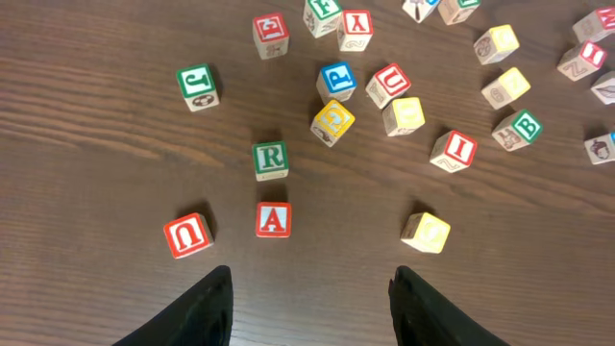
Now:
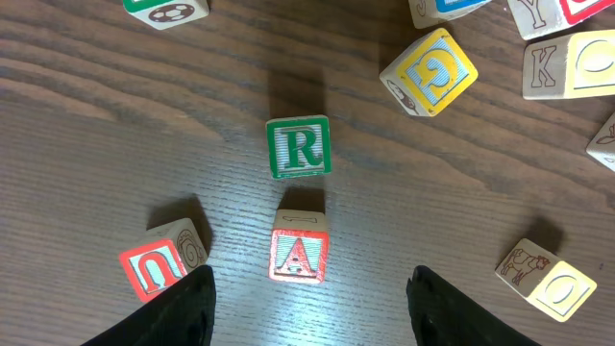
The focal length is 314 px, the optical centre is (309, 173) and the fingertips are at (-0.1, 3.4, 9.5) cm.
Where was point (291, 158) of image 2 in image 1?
[266, 162]
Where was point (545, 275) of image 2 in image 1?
[419, 223]
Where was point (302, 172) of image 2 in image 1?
[272, 169]
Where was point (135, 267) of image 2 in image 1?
[172, 234]
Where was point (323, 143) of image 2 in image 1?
[282, 154]
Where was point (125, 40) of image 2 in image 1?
[174, 117]
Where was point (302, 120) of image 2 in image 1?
[271, 143]
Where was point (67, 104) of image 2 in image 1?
[136, 151]
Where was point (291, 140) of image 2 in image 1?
[266, 153]
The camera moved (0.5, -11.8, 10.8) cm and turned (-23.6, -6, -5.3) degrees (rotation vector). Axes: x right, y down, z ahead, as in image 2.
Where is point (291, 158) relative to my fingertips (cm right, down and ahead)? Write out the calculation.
In image 1: (266, 162)
Lens distortion: small
Corrected for the turn = (266, 162) rotated by (23.6, 6, 5.3) degrees = (304, 20)
Disparity in y = 20 - 158 = -138 px
Pixels from centre = 20 - 173 = -153 px
Depth = (focal length * move down - pixels from centre * move ahead) / disparity = (314 * (-11.8) - (-153) * 10.8) / (-138) = (-3705.2 - (-1652.4)) / (-138) = -2052.8 / (-138) = 14.9 cm
Right of the camera = (x - centre x) * depth / focal length = (291 - 309) * 14.9 / 314 = -0.9 cm
Down from the camera = (y - centre y) * depth / focal length = (158 - 173) * 14.9 / 314 = -0.7 cm
Offset = (right, down, depth) - fingertips = (-0.9, -0.7, 14.9) - (-0.1, 3.4, 9.5) = (-0.8, -4.1, 5.4) cm
Between the fingers? no
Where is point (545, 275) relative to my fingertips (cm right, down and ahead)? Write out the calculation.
In image 1: (419, 223)
Lens distortion: small
Corrected for the turn = (419, 223) rotated by (23.6, 6, 5.3) degrees = (460, 103)
Disparity in y = 103 - 275 = -172 px
Pixels from centre = 103 - 173 = -70 px
Depth = (focal length * move down - pixels from centre * move ahead) / disparity = (314 * (-11.8) - (-70) * 10.8) / (-172) = (-3705.2 - (-756)) / (-172) = -2949.2 / (-172) = 17.1 cm
Right of the camera ≈ 13.0 cm
Down from the camera ≈ 5.7 cm
Offset = (right, down, depth) - fingertips = (13.0, 5.7, 17.1) - (-0.1, 3.4, 9.5) = (13.1, 2.3, 7.6) cm
Between the fingers? no
